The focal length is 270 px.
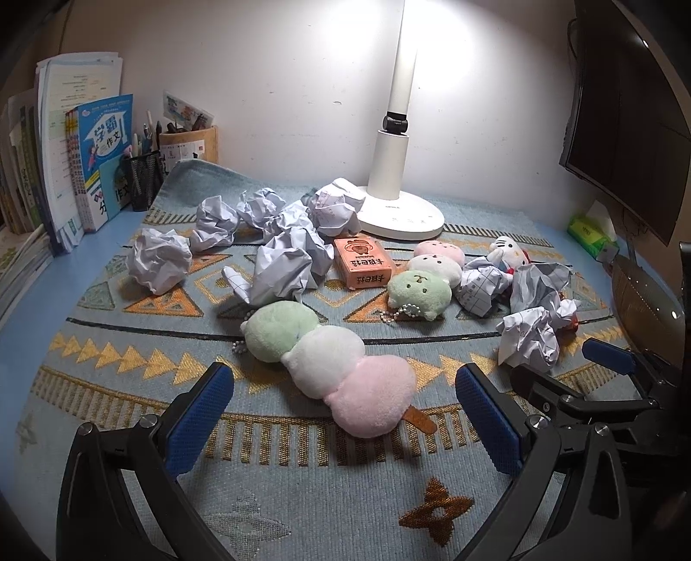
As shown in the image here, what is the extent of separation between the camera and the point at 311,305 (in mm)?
211

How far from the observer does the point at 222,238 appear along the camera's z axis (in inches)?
9.78

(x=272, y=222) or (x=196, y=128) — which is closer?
(x=272, y=222)

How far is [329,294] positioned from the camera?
0.224 metres

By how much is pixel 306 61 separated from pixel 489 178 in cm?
38.4

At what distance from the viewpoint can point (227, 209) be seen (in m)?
0.258

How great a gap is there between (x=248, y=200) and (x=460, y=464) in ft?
0.963

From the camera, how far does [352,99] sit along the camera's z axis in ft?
1.101

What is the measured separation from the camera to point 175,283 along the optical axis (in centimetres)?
20.2

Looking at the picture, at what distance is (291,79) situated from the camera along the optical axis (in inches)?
12.08

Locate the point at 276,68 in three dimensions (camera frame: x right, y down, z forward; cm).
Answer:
(-10.1, -33.3, 29.1)

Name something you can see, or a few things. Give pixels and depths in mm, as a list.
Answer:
- orange box [365,263]: 229 mm
- three-ball dango plush [328,358]: 138 mm

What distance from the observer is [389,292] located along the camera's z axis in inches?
8.35

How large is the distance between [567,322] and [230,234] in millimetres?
334

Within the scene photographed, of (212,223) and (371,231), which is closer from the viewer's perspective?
(212,223)

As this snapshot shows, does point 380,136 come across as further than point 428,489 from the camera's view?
Yes

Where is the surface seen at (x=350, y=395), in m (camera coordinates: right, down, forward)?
(0.004, 0.053, 0.124)

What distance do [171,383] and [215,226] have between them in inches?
6.51
